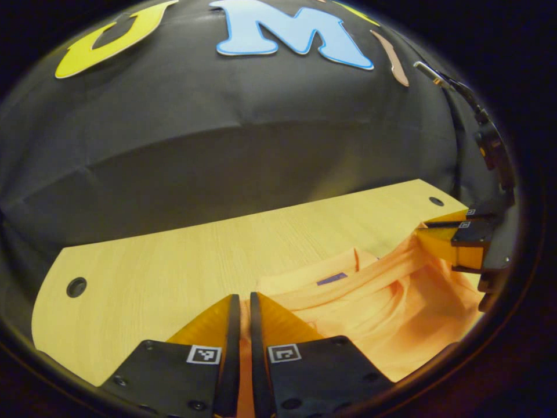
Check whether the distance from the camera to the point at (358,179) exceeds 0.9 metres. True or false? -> false
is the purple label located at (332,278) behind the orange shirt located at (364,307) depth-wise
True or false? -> true
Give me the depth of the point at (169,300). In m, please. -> about 0.178 metres
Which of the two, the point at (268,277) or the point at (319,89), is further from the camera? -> the point at (319,89)
